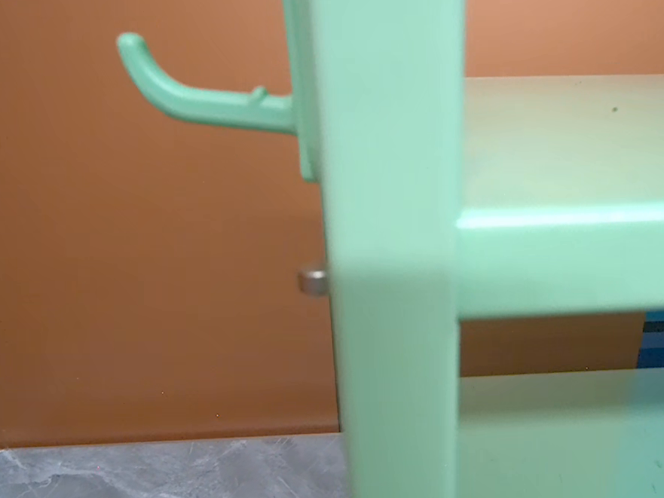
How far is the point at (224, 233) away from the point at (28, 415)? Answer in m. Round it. They're about 0.25 meters apart.
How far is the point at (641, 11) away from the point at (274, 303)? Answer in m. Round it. They're about 0.34 meters apart.
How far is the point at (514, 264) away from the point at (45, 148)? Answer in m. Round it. They're about 0.43 meters apart.
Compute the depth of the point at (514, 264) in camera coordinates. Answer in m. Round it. It's roughly 0.05 meters from the lens.
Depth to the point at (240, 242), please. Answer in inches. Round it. Maybe 17 inches.
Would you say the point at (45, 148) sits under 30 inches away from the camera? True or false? True.
